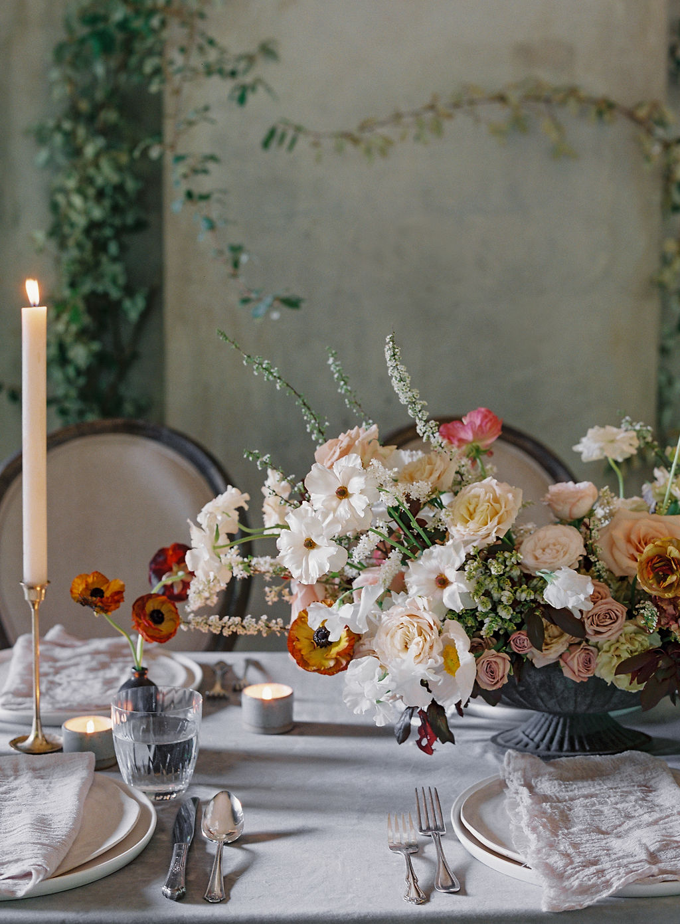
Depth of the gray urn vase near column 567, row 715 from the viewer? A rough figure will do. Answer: around 127 centimeters
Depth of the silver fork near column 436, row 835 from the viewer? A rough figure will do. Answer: around 110 centimeters
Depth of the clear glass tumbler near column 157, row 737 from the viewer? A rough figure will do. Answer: around 119 centimeters
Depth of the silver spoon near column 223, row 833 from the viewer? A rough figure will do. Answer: around 110 centimeters
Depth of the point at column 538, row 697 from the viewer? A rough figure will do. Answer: around 122 centimeters
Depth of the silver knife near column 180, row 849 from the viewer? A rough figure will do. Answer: around 108 centimeters
